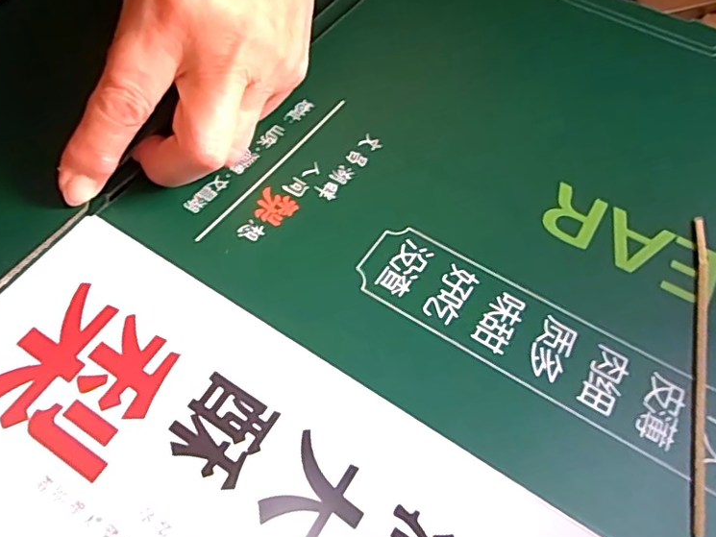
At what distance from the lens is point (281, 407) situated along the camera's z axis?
0.192 meters

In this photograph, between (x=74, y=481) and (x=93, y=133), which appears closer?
(x=74, y=481)

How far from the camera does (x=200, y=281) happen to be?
0.213m

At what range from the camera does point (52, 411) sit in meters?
0.191

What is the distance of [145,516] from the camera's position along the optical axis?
17.8 centimetres

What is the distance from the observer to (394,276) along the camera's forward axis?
0.729 ft

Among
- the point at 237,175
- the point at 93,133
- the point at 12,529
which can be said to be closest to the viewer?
the point at 12,529

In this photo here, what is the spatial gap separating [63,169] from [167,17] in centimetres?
6.9

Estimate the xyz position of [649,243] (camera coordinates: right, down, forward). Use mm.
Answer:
(127, -11, 236)

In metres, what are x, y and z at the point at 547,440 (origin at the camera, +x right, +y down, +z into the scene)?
(0.066, 0.060, 0.190)

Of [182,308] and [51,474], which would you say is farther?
[182,308]

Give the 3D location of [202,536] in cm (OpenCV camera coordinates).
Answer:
(-4.9, 8.4, 17.5)

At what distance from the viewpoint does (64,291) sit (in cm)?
21.0

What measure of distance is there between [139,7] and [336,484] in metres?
0.178

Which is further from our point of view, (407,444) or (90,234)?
(90,234)

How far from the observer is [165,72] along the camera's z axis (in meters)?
0.207

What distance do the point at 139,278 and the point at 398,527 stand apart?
0.131m

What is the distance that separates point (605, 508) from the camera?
178mm

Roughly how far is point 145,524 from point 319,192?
142 millimetres

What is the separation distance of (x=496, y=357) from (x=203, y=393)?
0.350ft

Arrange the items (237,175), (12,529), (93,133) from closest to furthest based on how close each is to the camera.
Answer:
(12,529)
(93,133)
(237,175)

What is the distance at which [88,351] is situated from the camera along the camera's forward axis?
0.659ft

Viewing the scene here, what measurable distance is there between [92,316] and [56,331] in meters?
0.013
